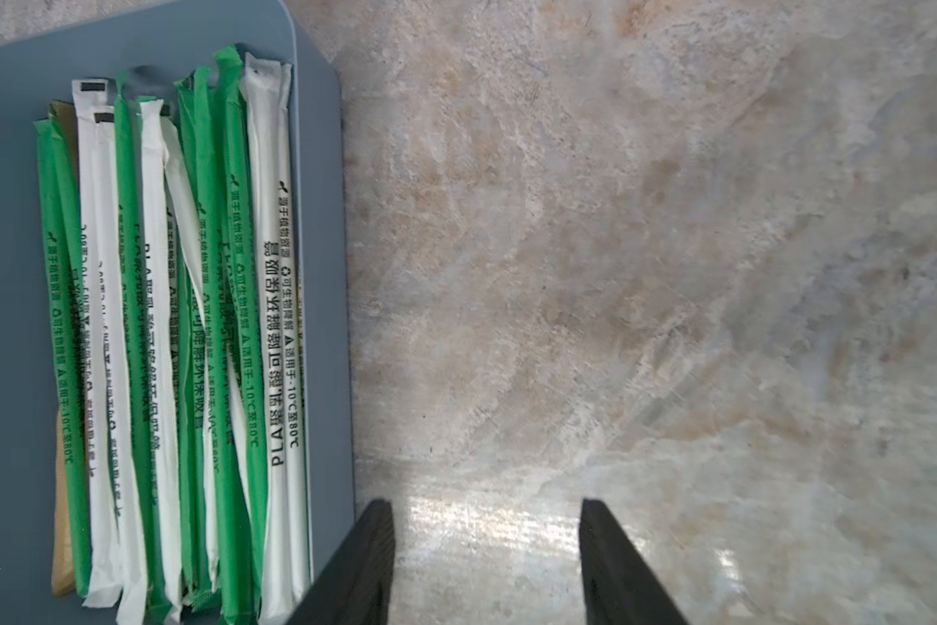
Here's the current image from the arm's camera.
How much reach is still needed along the approach axis to get level with the storage box at x=157, y=43? (Unit: centimetres)
approx. 15.8 cm
On the wrist camera, does the arm need to shift up or down to be pointed dead at the storage box at x=157, y=43?
up
how far left or right do the fingers have to go to be in line with the storage box at x=157, y=43
(Unit: centimetres)
left by 15.7 cm
